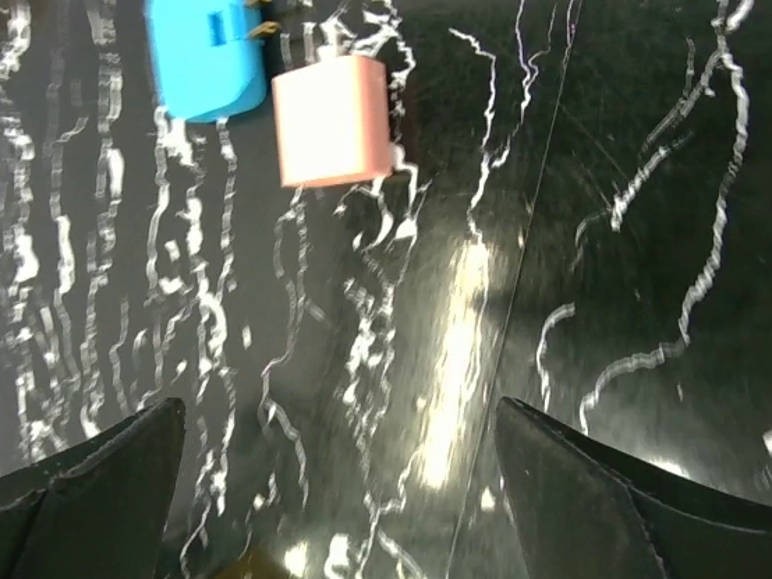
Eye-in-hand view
Operator: If you tore the picture into two strips with a vertical tear separating the bright-blue block at (206, 63) from the pink block at (330, 103), which strip would the pink block at (330, 103) be on, the right or left strip?
Robot: right
Operator: Would the bright-blue block at (206, 63) have to move rightward in the image to sit directly above or below the pink block at (330, 103)?
Robot: yes
